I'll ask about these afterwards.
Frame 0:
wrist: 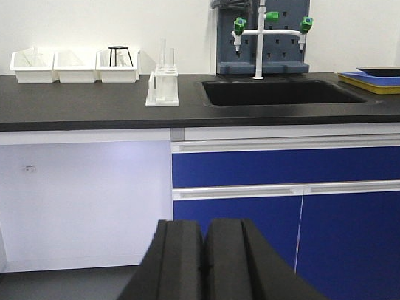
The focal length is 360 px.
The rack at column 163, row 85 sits four feet from the camera.
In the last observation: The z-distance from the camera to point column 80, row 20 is five feet.
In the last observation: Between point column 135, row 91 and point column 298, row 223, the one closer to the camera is point column 298, row 223.
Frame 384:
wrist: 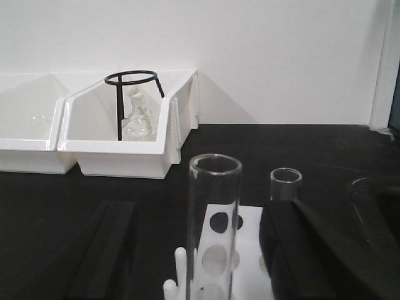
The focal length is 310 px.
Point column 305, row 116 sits two feet from the camera.
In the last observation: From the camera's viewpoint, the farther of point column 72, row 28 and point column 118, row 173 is point column 72, row 28.
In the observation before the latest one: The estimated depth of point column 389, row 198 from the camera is four feet.
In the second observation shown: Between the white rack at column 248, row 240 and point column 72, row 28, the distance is two feet.
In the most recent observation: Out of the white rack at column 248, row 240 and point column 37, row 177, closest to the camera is the white rack at column 248, row 240.
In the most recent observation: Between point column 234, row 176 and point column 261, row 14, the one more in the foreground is point column 234, row 176.
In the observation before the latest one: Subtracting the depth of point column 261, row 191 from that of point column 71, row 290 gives one foot.
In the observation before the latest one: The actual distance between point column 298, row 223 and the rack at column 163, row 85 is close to two feet.
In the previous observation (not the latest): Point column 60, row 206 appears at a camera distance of five feet.
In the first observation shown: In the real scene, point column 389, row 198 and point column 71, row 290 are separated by four feet, point to point.
